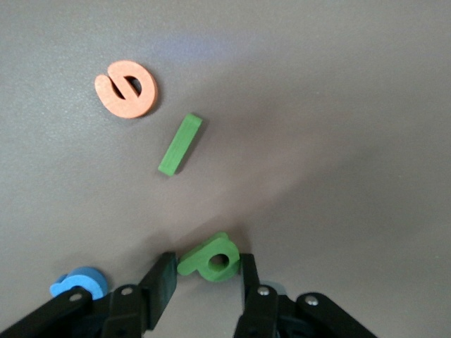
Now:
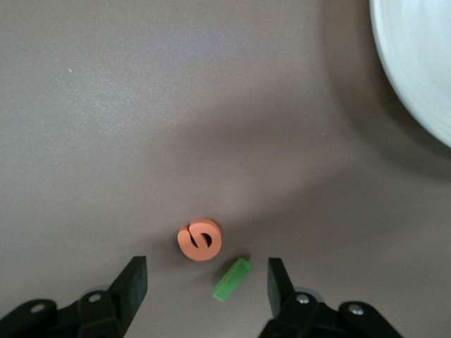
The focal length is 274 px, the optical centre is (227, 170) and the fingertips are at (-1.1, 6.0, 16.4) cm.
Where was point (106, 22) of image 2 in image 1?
out of view
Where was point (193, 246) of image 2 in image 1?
[117, 97]
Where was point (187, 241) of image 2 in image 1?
[108, 90]
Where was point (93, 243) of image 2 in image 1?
out of view
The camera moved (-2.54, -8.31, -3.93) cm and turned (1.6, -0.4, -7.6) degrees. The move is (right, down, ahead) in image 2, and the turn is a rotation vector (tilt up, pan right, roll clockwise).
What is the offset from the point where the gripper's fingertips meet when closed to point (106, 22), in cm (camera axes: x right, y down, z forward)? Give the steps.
Same point in image 1: out of view, so can't triangulate
Depth ≈ 14.7 cm
Right of the camera ≈ -6.6 cm
Down from the camera ≈ -8.1 cm
From the fingertips = (right, down, depth) − fingertips = (-6.6, -8.1, 14.7) − (-1.1, 6.0, 16.4) = (-5.5, -14.1, -1.7) cm
Is that point where the fingertips would close? no
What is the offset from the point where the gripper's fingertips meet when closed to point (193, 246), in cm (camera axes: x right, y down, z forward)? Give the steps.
Same point in image 1: (117, 97)
Lens distortion: small
With the camera's turn undone = (117, 97) rotated by (-1.6, 0.4, 7.6) degrees = (130, 92)
Disparity in y = 92 − 246 = -154 px
Pixels from centre = 92 − 170 = -78 px
Depth = (focal length × move down − pixels from centre × move ahead) ÷ disparity = (274 × (-8.31) − (-78) × (-3.93)) ÷ (-154) = (-2276.94 − 306.54) ÷ (-154) = -2583.48 ÷ (-154) = 16.8 cm
Right of the camera = (x − centre x) × depth ÷ focal length = (193 − 227) × 16.8 ÷ 274 = -2.1 cm
Down from the camera = (y − centre y) × depth ÷ focal length = (246 − 170) × 16.8 ÷ 274 = 4.7 cm
From the fingertips = (right, down, depth) − fingertips = (-2.1, 4.7, 16.8) − (-1.1, 6.0, 16.4) = (-1.0, -1.3, 0.4) cm
Is that point where the fingertips would close? maybe
